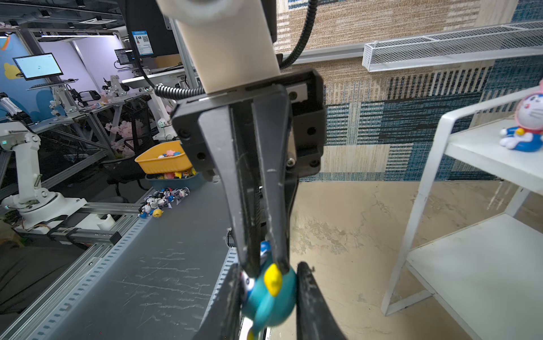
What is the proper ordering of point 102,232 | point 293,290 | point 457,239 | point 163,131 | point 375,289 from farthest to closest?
point 163,131 → point 102,232 → point 375,289 → point 457,239 → point 293,290

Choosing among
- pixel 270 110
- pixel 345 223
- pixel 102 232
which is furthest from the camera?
pixel 102 232

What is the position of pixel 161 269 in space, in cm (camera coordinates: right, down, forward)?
(-28.1, 25.1, 50.2)

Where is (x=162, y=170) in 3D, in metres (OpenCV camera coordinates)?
(-0.406, 0.010, 0.735)

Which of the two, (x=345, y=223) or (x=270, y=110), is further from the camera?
(x=345, y=223)

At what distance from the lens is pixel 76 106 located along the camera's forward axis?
2.347 m

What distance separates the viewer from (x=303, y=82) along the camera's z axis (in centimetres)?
12.0

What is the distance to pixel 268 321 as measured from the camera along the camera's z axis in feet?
0.256

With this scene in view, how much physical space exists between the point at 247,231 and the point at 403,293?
459 mm

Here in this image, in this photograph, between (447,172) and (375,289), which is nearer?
(375,289)

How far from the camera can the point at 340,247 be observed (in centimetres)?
48.5

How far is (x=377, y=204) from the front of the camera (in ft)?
1.899

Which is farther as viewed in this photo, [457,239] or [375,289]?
[375,289]

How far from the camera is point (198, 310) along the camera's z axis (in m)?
0.409

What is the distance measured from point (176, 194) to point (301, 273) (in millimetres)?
735

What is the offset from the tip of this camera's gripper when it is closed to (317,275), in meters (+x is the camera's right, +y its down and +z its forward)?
(0.113, 0.180, 0.342)

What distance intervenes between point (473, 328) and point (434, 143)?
190mm

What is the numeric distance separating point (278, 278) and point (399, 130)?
72.1 centimetres

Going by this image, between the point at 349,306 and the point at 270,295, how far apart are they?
39.7 centimetres

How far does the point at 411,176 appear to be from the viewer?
2.321 ft

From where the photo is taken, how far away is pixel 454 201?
0.551 meters

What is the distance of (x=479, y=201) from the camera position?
538mm

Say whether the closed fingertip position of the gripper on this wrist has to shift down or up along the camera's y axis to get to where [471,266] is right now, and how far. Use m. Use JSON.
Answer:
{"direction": "down", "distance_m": 0.072}

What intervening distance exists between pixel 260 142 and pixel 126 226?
2.530 feet

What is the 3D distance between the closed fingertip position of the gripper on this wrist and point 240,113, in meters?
0.084

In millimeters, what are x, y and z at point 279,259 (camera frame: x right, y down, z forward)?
(4, 35, 77)

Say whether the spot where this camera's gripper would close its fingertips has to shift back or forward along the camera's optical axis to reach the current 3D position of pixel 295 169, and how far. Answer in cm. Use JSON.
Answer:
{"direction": "forward", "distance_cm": 4.9}
